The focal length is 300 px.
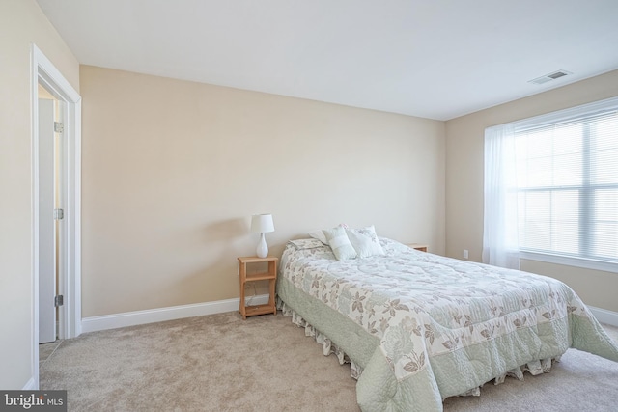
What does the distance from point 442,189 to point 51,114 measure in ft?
16.5

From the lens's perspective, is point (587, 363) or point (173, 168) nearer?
point (587, 363)

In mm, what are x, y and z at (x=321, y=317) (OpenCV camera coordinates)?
(103, 958, 2535)

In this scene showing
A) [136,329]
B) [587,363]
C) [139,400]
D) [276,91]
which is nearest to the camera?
[139,400]

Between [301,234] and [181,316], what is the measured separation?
1.63 meters

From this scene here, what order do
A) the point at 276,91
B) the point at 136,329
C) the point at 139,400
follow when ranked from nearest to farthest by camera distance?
the point at 139,400, the point at 136,329, the point at 276,91

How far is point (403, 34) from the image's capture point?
237 cm

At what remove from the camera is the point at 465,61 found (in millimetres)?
2807

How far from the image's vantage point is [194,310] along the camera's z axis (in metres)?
3.24

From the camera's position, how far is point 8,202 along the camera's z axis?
163 centimetres

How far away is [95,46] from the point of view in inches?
100

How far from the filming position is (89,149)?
2.89 metres

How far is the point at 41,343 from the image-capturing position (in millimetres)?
2574

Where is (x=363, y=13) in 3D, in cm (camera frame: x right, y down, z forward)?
(39, -137, 211)

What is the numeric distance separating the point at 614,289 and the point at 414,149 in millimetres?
2781

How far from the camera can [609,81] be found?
119 inches

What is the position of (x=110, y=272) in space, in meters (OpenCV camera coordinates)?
(-1.98, 0.66, 2.96)

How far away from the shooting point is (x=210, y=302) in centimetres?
333

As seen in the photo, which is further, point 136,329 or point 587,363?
point 136,329

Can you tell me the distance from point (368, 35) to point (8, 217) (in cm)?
267

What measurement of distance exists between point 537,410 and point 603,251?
2323 mm

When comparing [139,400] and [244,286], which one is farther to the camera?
[244,286]

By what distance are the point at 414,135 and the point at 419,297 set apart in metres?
3.33
